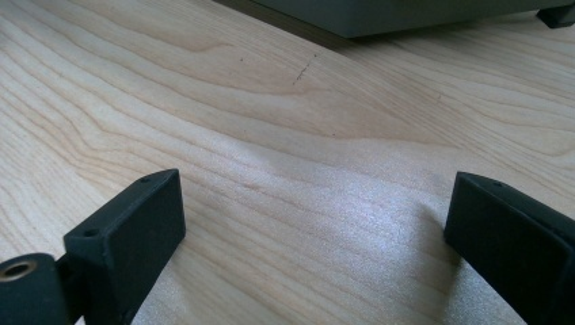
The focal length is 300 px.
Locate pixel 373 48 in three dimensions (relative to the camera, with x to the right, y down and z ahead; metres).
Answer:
(0.055, -0.073, 0.188)

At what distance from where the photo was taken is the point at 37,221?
0.391ft

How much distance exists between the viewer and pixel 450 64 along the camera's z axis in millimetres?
181

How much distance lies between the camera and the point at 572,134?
0.514 feet

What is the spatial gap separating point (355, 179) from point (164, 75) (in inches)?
5.00

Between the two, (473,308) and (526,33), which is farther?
(526,33)

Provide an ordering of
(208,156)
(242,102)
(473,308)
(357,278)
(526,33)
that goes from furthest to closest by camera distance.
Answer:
(526,33)
(242,102)
(208,156)
(357,278)
(473,308)

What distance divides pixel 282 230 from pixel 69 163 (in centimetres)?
11.3

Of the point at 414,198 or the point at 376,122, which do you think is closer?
the point at 414,198

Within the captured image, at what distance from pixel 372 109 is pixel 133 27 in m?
0.165

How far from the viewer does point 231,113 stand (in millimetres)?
163

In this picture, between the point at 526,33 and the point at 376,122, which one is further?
the point at 526,33

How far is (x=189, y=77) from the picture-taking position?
175 mm

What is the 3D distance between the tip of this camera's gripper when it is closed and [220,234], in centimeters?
4.1

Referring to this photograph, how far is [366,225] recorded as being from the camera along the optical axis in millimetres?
134

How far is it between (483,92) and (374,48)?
0.226 feet

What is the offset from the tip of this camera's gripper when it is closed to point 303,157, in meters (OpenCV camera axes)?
(-0.001, -0.009, 0.038)

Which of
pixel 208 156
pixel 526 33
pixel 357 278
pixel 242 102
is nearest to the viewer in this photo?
pixel 357 278

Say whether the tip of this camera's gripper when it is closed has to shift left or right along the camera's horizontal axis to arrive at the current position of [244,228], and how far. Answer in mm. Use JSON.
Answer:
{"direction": "left", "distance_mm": 26}

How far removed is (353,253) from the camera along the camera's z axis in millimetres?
127

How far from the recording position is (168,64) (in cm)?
18.0

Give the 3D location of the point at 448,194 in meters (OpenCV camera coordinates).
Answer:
(0.072, 0.014, 0.131)

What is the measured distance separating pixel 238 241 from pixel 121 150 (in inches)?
3.09

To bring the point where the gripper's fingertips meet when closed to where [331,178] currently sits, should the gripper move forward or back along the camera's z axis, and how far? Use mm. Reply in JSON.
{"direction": "forward", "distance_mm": 32}

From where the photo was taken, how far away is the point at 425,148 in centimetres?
15.3

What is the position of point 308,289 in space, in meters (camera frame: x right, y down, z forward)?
(0.009, 0.052, 0.121)

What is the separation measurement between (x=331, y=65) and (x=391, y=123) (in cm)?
5.2
